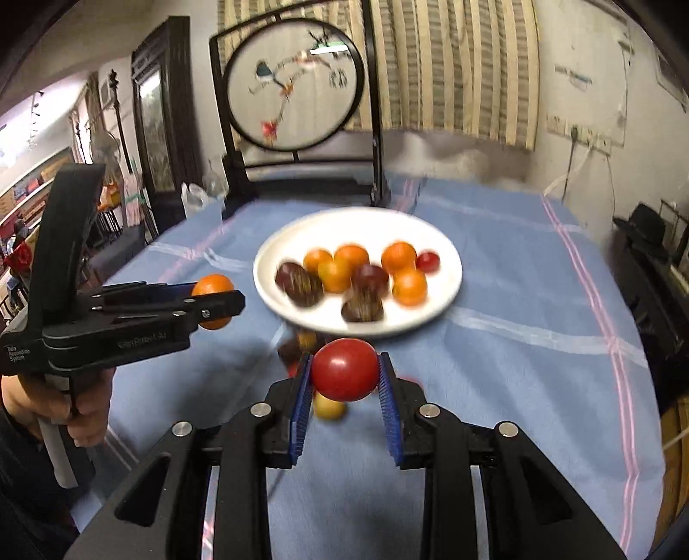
1. From the camera, how far is point [305, 257]? I need it in cm. A rough figure will do.
32
2. From the camera, how far is point [288, 123]? I need it in cm. A rough figure will do.
44
3. From the camera, how far is point [247, 185]? I need it in cm. A rough figure will do.
56
4. From the camera, how far is point [218, 169]? I need it in cm. A rough figure will do.
142
5. From the camera, how far is point [286, 206]? I need it in cm. A rough figure will do.
54
6. From the camera, how far is point [185, 119]? I need it in cm. A rough figure will do.
113
7. Report the depth value at point [435, 327]. I need it in cm. A rough figure will do.
26
8. How far from point [218, 169] is point [185, 119]? I need it in cm. A rough figure will do.
42
